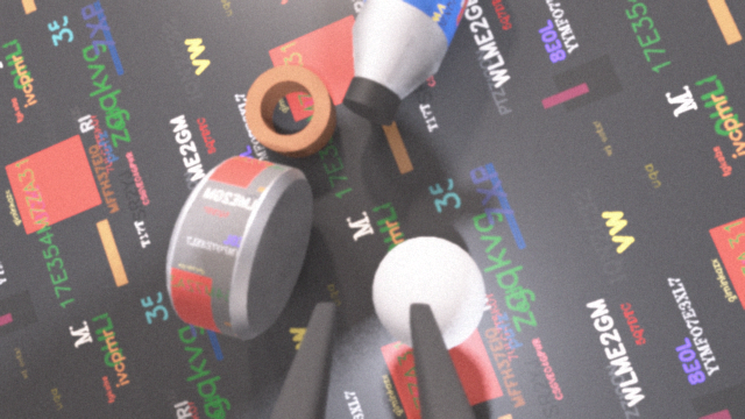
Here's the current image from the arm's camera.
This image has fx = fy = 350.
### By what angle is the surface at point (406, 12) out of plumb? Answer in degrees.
approximately 83°

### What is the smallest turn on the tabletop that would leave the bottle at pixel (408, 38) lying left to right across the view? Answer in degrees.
approximately 65°

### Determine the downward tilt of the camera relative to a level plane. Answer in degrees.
approximately 84°

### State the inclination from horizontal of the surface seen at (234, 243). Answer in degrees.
approximately 7°

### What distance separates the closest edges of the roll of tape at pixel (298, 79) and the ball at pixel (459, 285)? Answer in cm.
approximately 8 cm

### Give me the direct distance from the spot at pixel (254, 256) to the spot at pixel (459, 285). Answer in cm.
approximately 9 cm

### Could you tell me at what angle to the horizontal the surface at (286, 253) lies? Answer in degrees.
approximately 90°

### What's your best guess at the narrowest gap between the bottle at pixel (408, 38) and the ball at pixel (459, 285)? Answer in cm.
approximately 6 cm

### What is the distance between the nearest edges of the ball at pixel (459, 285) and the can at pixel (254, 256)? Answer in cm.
approximately 5 cm

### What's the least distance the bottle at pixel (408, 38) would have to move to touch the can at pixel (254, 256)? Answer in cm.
approximately 4 cm

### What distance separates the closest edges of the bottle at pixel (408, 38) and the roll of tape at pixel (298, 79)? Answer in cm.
approximately 1 cm

